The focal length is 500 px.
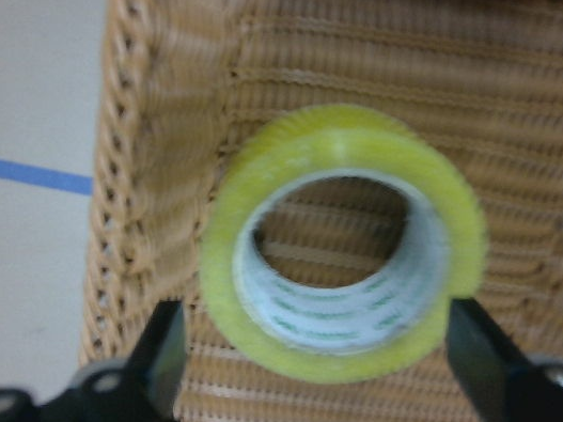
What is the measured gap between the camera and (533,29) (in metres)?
0.224

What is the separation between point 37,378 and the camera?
310 millimetres

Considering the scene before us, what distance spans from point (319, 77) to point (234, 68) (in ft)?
0.133

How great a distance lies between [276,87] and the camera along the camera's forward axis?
9.28 inches

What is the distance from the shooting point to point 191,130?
0.748ft

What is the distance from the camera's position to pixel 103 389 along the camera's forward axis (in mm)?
100

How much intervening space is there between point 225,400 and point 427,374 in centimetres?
11.7

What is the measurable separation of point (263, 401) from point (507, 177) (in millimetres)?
183

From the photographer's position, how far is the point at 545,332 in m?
0.280

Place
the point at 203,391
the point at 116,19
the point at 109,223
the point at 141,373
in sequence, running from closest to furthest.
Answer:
the point at 141,373
the point at 116,19
the point at 109,223
the point at 203,391

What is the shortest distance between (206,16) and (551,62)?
0.521 feet

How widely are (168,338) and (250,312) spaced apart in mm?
84

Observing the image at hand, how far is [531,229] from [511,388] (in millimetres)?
170

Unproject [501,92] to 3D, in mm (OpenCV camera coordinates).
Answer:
(104, -56, 234)

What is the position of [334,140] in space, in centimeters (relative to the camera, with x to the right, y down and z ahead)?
(1.9, -2.6, 18.1)

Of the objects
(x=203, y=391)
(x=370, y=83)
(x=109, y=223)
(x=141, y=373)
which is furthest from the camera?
(x=203, y=391)

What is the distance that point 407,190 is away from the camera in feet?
0.634

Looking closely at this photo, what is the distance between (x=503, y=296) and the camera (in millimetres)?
271

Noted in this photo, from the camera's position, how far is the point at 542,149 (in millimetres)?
243

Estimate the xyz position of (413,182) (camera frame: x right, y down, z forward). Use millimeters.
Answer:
(50, -11, 189)

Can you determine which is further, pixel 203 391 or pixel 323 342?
pixel 203 391

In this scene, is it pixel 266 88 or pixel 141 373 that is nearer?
pixel 141 373

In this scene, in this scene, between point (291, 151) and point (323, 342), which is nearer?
point (291, 151)
